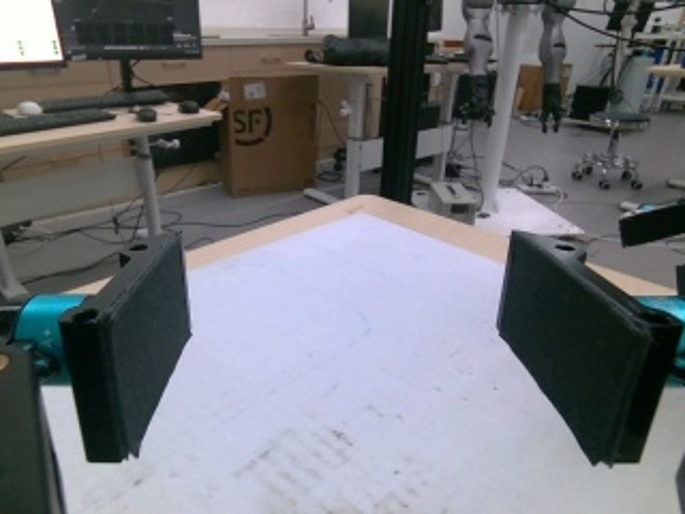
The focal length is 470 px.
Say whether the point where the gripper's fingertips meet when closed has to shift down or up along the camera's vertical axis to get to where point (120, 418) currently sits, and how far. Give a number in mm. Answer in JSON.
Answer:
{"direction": "down", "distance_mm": 18}

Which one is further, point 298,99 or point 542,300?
point 298,99

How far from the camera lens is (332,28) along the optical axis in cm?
369.9

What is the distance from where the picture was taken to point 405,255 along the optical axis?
1.783ft

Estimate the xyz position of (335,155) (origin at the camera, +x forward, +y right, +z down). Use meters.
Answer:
(3.216, -0.058, -0.701)

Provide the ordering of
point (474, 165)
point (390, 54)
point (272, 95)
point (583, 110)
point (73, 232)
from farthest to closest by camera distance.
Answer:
point (583, 110)
point (474, 165)
point (272, 95)
point (73, 232)
point (390, 54)

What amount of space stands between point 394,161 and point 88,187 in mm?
1179

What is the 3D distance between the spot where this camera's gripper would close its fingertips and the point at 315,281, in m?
0.37

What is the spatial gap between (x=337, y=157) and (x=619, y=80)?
99.75 inches

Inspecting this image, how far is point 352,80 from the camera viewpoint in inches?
89.55

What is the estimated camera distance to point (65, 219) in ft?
7.49

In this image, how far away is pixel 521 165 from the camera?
10.835 ft

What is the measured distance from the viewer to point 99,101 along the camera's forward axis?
1601 millimetres

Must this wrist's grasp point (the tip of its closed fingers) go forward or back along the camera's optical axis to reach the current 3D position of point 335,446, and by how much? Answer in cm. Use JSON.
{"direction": "forward", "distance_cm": 18.0}

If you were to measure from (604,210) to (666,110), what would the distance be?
3.37 metres

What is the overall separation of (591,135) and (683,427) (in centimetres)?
442.8

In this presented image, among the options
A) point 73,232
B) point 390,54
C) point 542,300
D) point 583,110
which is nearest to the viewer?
point 542,300

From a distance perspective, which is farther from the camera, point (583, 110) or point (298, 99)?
point (583, 110)

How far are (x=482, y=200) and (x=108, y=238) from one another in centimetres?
182.5

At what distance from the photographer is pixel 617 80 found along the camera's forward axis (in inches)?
157.49

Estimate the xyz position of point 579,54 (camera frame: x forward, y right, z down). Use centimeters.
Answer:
(459.8, 224.1, -192.9)

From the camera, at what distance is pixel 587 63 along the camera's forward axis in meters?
4.60

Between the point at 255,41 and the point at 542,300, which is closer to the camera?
the point at 542,300

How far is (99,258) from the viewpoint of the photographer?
6.361 ft

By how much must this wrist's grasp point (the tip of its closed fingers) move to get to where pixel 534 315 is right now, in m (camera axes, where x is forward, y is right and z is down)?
(-0.016, 0.039, 0.005)

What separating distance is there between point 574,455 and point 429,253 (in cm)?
28.3

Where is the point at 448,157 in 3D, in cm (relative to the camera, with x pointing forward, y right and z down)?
(314.6, 69.4, -66.0)
